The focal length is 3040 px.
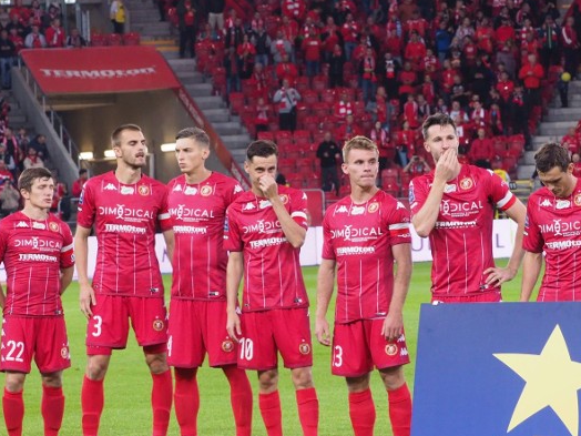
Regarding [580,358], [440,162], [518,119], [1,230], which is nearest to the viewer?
[580,358]

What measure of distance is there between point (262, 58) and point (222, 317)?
2206 inches

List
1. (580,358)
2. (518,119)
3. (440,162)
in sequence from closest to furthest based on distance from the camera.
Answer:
(580,358) → (440,162) → (518,119)

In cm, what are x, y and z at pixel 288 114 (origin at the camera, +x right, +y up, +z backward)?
(-4, 245, -7232)

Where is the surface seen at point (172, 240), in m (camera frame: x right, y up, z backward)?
(-0.79, -0.15, -20.28)

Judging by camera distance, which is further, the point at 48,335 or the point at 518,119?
the point at 518,119

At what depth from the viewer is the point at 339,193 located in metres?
64.1

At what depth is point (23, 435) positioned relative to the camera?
2401 centimetres

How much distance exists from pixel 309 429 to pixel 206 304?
1.21 meters

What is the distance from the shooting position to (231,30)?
75818 millimetres

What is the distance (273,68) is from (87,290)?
55763mm

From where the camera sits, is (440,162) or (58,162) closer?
(440,162)

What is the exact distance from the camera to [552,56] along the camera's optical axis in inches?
2896

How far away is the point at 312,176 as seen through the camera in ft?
224

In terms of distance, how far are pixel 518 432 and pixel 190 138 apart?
28.5 feet

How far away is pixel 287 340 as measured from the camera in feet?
63.2

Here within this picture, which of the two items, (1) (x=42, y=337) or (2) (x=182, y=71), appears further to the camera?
(2) (x=182, y=71)

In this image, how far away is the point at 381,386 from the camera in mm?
28045

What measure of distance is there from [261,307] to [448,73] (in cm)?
5247

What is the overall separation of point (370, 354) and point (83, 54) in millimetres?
56022

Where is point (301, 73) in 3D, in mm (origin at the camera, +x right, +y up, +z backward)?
(263, 3603, -76066)

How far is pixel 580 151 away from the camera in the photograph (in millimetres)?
65377

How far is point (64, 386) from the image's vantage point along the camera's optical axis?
99.9ft
